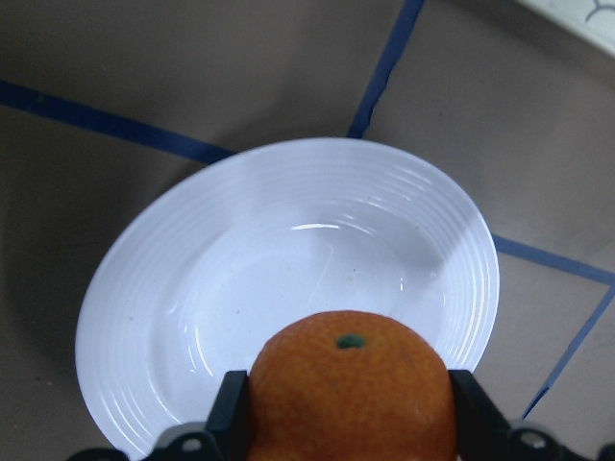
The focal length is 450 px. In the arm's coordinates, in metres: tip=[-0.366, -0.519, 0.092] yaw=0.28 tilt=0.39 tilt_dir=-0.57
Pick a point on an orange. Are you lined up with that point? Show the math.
Orange: pixel (349, 386)
Where the gripper would land: (287, 272)
Error right in the picture ≈ -0.005 m, ignoring height (the point only appears right of the landing spot because of the viewpoint)
Error up in the picture ≈ 0.021 m, ignoring height (the point only appears below the landing spot because of the viewpoint)
Picture right, in the arm's axes = (cos(yaw), sin(yaw)) = (cos(0.28), sin(0.28)) = (0.961, 0.276)
Picture up, in the arm's axes = (-sin(yaw), cos(yaw)) = (-0.276, 0.961)
Move = error right * picture right + error up * picture up = -0.005 * (0.961, 0.276) + 0.021 * (-0.276, 0.961) = (-0.011, 0.019) m
Goal = tip + move = (-0.366, -0.519) + (-0.011, 0.019) = (-0.377, -0.500) m
Distance to move = sqrt((-0.011)^2 + 0.019^2) = 0.022 m
Lined up (within 0.02 m)? 0.022 >= 0.02, so no
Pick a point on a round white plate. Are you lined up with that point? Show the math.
Round white plate: pixel (286, 230)
Where the gripper would land: (287, 272)
Error right in the picture ≈ -0.001 m
Error up in the picture ≈ 0.028 m
Picture right, in the arm's axes = (cos(yaw), sin(yaw)) = (cos(0.28), sin(0.28)) = (0.961, 0.276)
Picture up, in the arm's axes = (-sin(yaw), cos(yaw)) = (-0.276, 0.961)
Move = error right * picture right + error up * picture up = -0.001 * (0.961, 0.276) + 0.028 * (-0.276, 0.961) = (-0.009, 0.027) m
Goal = tip + move = (-0.366, -0.519) + (-0.009, 0.027) = (-0.375, -0.492) m
Distance to move = sqrt((-0.009)^2 + 0.027^2) = 0.028 m
Lined up (within 0.02 m)? 0.028 >= 0.02, so no
